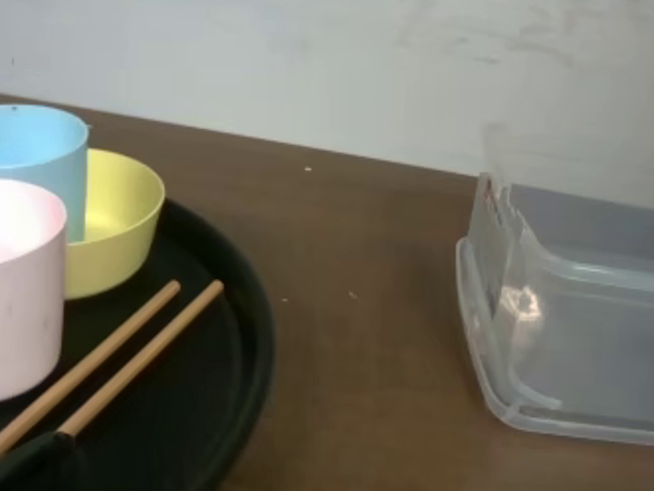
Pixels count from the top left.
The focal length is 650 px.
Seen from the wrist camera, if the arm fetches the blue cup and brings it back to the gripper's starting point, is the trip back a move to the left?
no

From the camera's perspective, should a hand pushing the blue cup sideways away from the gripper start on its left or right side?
right

